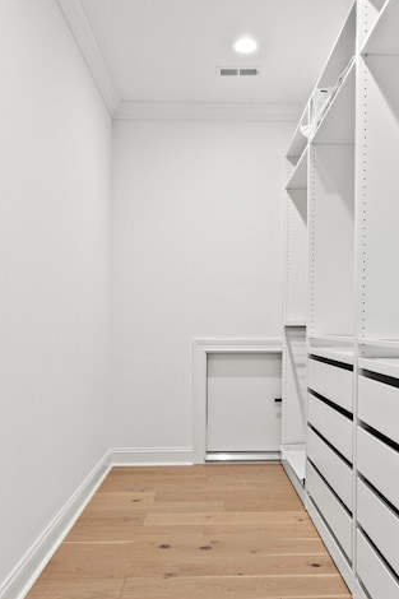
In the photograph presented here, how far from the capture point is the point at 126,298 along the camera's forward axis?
14.9 ft

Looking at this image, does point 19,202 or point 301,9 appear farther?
point 301,9

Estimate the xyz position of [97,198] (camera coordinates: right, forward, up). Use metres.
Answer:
(-0.59, 3.97, 0.59)

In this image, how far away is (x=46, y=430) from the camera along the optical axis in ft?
8.79

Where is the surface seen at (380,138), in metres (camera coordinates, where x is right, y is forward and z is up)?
(0.59, 2.16, 0.52)

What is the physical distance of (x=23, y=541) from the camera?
231 cm

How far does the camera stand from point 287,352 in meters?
4.41

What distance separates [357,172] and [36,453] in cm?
155

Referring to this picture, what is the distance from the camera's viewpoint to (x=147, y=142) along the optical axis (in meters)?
4.61

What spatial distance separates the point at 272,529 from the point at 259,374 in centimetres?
170

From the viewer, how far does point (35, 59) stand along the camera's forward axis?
8.35 ft

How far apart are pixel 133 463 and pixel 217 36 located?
8.97 ft

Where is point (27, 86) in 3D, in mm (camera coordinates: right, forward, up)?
(-607, 2431, 754)

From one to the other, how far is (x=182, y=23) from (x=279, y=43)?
1.80 feet

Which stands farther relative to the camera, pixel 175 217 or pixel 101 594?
pixel 175 217

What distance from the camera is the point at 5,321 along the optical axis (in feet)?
7.03

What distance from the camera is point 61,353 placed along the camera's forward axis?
299cm

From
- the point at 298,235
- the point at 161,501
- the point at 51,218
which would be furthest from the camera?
the point at 298,235

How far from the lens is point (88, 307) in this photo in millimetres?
3717

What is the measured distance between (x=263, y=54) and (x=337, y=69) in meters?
0.86

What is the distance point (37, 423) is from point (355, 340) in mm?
1227

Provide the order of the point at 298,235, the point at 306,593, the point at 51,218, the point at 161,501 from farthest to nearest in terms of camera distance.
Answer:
the point at 298,235 > the point at 161,501 > the point at 51,218 > the point at 306,593
